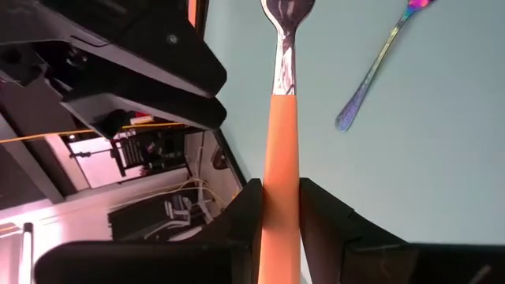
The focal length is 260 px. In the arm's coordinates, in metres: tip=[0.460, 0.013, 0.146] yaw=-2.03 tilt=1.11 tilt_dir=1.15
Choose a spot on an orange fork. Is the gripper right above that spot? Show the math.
Orange fork: at (283, 149)
Spot straight below the gripper: (469, 134)
Gap right in the image ≈ 0.006 m (measured parallel to the ground, though from here the point appears left of the landing spot)
Gap up in the image ≈ 0.022 m (measured parallel to the ground, though from here the point appears below the landing spot)
Image right, in the arm's axes = (cos(yaw), sin(yaw)) = (cos(-2.03), sin(-2.03)) = (-0.443, -0.896)
Image up, in the arm's axes = (-sin(yaw), cos(yaw)) = (0.896, -0.443)
Move = gap right * image right + gap up * image up = 0.006 * (-0.443, -0.896) + 0.022 * (0.896, -0.443) = (0.017, -0.015) m
Target = tip + move = (0.460, 0.013) + (0.017, -0.015) = (0.477, -0.002) m
Length of the move = sqrt(0.017^2 + (-0.015)^2) = 0.023 m
Lined up (within 0.02 m)? 0.023 >= 0.02, so no
